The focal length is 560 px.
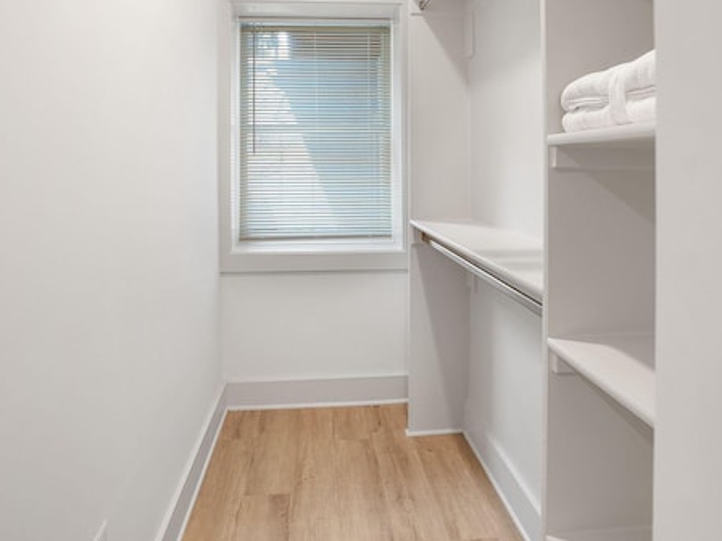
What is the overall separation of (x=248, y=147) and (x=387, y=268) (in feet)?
3.22

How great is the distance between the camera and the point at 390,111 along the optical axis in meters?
3.01

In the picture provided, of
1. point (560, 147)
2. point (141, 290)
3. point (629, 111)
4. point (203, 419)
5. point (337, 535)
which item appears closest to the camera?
point (629, 111)

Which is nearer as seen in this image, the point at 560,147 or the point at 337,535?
the point at 560,147

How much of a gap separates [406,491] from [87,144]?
5.44 ft

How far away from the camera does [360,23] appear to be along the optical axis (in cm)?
293

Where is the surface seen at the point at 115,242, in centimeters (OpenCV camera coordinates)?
(-56, -6, 125)

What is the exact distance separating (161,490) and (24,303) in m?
1.01

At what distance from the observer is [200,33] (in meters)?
2.25

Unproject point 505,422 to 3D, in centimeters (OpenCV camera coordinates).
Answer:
(54, 57, 215)

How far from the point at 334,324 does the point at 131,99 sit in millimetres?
1791

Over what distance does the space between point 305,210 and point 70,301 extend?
2068 mm

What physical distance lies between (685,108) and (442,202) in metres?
2.00

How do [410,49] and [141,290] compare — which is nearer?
[141,290]

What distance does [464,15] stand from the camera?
2470mm

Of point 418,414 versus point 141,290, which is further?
point 418,414

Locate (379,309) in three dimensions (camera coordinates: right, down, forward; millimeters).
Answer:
(94, 206, 2956)

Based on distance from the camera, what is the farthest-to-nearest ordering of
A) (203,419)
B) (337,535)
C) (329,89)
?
(329,89), (203,419), (337,535)

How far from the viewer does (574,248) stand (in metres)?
1.09

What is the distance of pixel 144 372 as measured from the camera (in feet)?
4.86

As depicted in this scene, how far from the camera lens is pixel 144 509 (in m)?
1.48

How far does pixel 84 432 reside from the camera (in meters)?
1.08

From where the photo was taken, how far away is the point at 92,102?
3.61 ft
